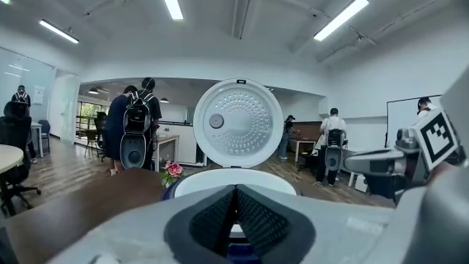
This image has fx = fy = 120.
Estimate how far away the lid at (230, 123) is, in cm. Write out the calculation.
Physical size ≈ 26.7 cm
Edge pixels: (193, 123), (283, 123)
Size in the image = 283 - 193 = 90 px
Depth = focal length · physical size / size in the image = 120 · 26.7 / 90 = 35.6 cm
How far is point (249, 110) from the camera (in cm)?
37.2
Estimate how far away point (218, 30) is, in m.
2.605
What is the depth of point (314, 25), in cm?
185.9
